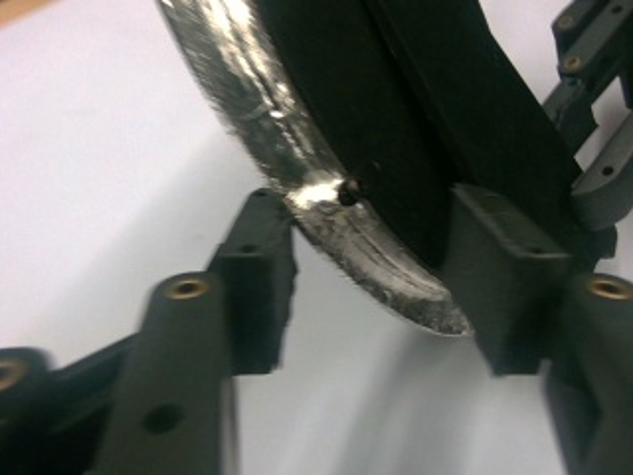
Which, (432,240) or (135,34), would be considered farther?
(135,34)

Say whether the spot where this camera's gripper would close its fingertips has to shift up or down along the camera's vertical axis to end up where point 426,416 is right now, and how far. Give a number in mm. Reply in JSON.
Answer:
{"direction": "down", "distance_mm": 56}

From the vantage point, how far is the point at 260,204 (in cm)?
9.9

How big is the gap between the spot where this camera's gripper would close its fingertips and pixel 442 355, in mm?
61

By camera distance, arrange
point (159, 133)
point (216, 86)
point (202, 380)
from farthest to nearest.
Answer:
1. point (159, 133)
2. point (216, 86)
3. point (202, 380)

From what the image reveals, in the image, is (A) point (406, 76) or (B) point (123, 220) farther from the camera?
(B) point (123, 220)

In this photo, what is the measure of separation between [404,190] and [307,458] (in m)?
0.088

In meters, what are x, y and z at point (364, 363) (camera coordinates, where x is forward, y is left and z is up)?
(0.149, -0.017, -0.044)

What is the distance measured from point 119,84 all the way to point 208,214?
142 millimetres

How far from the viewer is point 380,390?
0.143 m

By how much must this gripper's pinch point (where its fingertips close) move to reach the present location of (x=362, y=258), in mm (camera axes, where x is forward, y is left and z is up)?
(-12, 6, -3)

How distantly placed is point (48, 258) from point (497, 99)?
0.609 feet

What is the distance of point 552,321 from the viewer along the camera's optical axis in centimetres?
7.5

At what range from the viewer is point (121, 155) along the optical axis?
234 millimetres

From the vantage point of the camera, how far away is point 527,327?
7.7 centimetres

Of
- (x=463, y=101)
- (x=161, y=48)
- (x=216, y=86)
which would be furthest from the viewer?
(x=161, y=48)

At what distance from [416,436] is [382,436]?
1.1 centimetres

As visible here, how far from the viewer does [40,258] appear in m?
0.190

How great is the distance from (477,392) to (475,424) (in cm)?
1.0

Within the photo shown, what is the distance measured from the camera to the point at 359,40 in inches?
3.78

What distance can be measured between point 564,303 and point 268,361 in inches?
2.21

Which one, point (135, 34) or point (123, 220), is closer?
point (123, 220)

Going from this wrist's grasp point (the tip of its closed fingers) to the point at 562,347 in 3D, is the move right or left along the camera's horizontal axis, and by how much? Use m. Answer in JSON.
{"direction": "right", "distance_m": 0.025}

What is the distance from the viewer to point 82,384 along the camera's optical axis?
0.215ft

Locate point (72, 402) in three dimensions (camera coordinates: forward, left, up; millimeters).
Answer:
(65, 36, -24)

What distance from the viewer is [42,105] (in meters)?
0.270

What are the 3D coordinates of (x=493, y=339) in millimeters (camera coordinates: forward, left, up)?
(83, -35, -20)
